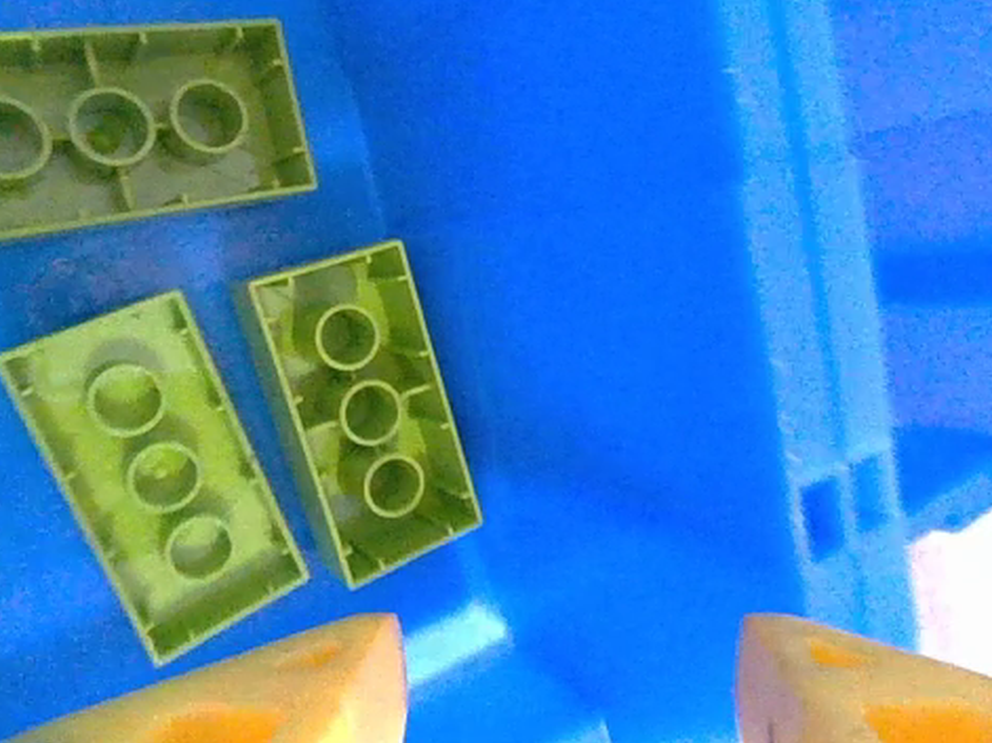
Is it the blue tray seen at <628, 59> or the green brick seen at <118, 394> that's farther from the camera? The green brick
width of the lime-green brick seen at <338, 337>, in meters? Approximately 0.032 meters
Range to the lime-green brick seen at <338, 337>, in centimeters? Approximately 17.1 centimeters
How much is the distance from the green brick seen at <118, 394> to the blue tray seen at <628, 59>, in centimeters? Approximately 10.9 centimeters
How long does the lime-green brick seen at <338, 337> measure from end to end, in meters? Approximately 0.063 meters
